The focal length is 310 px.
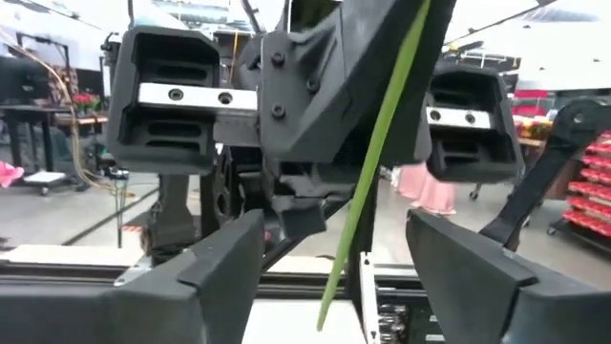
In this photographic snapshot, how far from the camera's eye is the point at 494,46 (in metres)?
4.84

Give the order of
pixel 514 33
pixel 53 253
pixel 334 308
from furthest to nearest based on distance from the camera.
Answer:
pixel 514 33, pixel 53 253, pixel 334 308

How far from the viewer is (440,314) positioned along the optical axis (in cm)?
8.6

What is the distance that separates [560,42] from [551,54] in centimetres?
18.7

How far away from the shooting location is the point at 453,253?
0.255 feet

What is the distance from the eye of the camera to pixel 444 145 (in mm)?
159

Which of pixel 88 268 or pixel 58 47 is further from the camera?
pixel 58 47

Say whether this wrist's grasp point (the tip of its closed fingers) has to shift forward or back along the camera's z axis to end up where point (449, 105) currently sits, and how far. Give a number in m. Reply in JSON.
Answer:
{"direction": "forward", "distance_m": 0.056}

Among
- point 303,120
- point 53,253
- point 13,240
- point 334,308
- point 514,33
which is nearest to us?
point 303,120

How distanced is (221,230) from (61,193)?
4839 millimetres

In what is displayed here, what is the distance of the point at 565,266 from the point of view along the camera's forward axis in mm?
2828

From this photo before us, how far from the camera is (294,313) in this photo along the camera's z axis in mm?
544

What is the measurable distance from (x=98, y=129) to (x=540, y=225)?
6033mm

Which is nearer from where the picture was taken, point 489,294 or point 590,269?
point 489,294

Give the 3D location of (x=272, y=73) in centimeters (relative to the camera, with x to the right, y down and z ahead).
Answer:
(-1.4, -3.9, 11.8)

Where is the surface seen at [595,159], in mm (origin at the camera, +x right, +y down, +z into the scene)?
(2969, -165, 3159)

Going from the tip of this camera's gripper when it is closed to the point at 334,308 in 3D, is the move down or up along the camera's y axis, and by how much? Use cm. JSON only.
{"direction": "down", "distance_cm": 22.5}

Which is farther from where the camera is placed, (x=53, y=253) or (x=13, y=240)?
(x=13, y=240)

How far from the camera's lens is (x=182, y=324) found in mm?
53

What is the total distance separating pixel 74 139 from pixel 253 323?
14.799ft

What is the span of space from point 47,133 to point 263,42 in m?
4.93

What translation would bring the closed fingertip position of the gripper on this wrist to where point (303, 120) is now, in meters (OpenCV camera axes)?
(-0.012, -0.039, 0.004)

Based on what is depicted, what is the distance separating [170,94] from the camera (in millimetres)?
126

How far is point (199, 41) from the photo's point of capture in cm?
13.1

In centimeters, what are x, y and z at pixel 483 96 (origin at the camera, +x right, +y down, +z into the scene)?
(9.4, -4.2, 16.4)

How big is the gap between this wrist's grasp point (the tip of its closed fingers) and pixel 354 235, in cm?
49.6

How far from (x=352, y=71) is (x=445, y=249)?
0.185 feet
